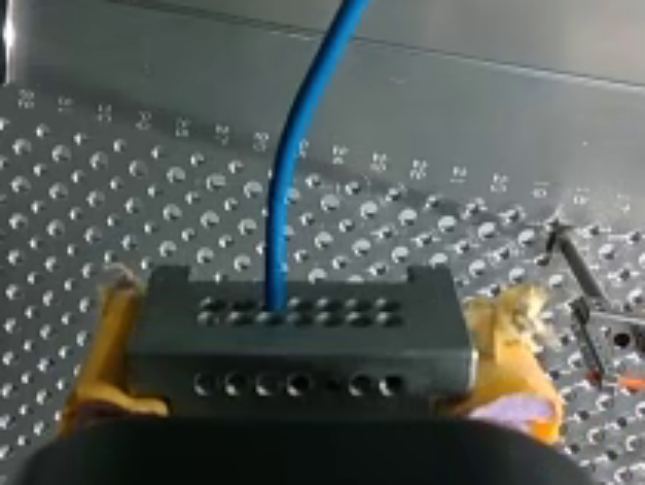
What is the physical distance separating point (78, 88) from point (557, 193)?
0.795ft

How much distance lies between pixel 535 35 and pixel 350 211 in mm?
121

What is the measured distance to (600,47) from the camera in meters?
0.436

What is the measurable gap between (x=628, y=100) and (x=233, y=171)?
0.633ft

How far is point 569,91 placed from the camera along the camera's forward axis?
44.3 centimetres

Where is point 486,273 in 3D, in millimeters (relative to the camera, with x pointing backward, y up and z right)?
(-474, -16, 84)

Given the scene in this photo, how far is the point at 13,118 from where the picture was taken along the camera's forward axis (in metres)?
0.467

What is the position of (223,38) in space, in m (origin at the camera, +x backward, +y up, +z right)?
(-0.447, 0.098, -0.048)

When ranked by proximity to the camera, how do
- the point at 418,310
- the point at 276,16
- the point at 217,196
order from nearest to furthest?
the point at 418,310 < the point at 276,16 < the point at 217,196

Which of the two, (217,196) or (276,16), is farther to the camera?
(217,196)

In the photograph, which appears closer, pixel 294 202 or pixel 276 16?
pixel 276 16

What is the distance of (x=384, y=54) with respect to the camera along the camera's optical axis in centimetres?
44.4

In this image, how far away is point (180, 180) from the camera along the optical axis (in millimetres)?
471

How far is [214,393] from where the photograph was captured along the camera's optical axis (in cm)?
11.6

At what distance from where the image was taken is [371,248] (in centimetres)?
47.4

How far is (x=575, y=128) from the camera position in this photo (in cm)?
44.8

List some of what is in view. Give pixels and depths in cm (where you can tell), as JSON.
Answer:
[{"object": "hard dark grey connector block", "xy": [294, 328], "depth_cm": 11.8}, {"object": "thin blue cable", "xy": [297, 131]}]

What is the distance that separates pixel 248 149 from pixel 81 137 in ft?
0.282
